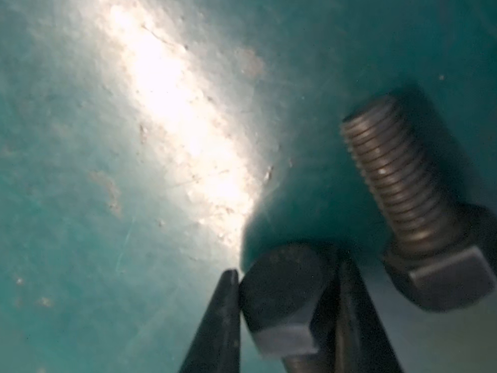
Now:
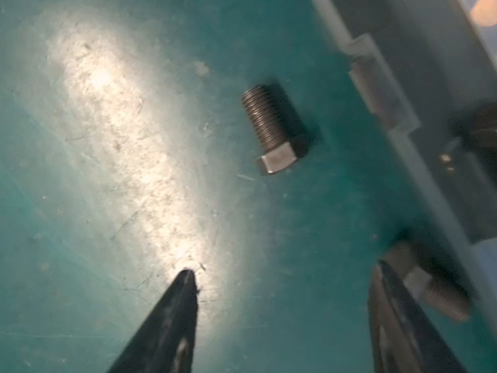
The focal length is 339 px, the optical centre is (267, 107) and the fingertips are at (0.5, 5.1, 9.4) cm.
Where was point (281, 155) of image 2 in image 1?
[461, 274]
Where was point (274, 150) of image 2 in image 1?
[440, 258]
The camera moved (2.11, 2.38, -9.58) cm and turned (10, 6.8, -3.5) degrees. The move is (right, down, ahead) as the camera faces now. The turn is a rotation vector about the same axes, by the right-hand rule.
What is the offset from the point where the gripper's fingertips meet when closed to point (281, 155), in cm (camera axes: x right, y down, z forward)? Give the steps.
Same point in image 1: (461, 274)
Lens distortion: small
Corrected for the turn = (461, 274) rotated by (-10, -6.8, 3.5) degrees = (416, 353)
Disparity in y = 353 − 155 = 198 px
Pixels from centre = 353 − 107 = 246 px
Depth = (focal length × move down − pixels from centre × move ahead) ÷ disparity = (339 × 2.38 − 246 × (-9.58)) ÷ 198 = (806.82 − (-2356.68)) ÷ 198 = 3163.5 ÷ 198 = 16.0 cm
Right of the camera ≈ 0.7 cm
Down from the camera ≈ 2.1 cm
From the fingertips = (right, down, depth) − fingertips = (0.7, 2.1, 16.0) − (0.5, 5.1, 9.4) = (0.2, -3.0, 6.6) cm
If I closed now, would that point be between the fingertips? no
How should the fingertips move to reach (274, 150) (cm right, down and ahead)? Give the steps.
Same point in image 1: (440, 258)
Lens distortion: small
Corrected for the turn = (440, 258) rotated by (-10, -6.8, 3.5) degrees = (395, 335)
Disparity in y = 335 − 150 = 185 px
Pixels from centre = 335 − 107 = 228 px
Depth = (focal length × move down − pixels from centre × move ahead) ÷ disparity = (339 × 2.38 − 228 × (-9.58)) ÷ 185 = (806.82 − (-2184.24)) ÷ 185 = 2991.06 ÷ 185 = 16.2 cm
Right of the camera ≈ 0.3 cm
Down from the camera ≈ 1.9 cm
From the fingertips = (right, down, depth) − fingertips = (0.3, 1.9, 16.2) − (0.5, 5.1, 9.4) = (-0.2, -3.2, 6.8) cm
If I closed now, would that point be between the fingertips? no
